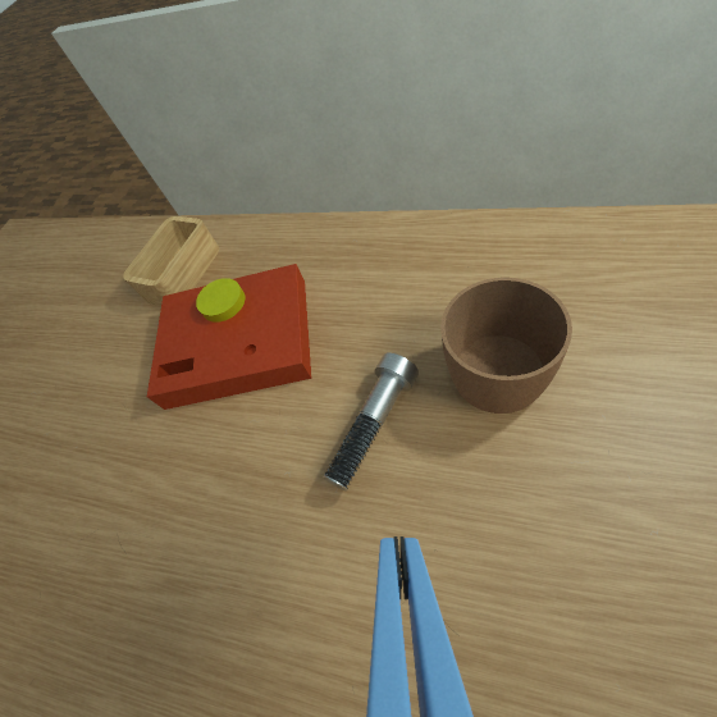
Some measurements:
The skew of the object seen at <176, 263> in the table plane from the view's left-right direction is 69 degrees.
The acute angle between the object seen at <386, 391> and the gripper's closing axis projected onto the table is 60 degrees.
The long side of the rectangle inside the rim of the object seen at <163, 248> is 3.0 inches.
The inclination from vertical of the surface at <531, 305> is 3 degrees.
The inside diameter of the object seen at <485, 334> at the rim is 2.9 inches.
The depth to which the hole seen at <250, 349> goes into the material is 0.2 inches.
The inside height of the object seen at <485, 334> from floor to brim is 2.3 inches.
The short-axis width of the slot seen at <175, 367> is 0.5 inches.
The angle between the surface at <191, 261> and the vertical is 0 degrees.
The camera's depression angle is 57 degrees.
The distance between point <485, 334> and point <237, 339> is 8.0 inches.
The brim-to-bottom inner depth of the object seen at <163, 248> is 1.2 inches.
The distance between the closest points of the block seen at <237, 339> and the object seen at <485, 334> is 4.3 inches.
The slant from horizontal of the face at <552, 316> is 88 degrees.
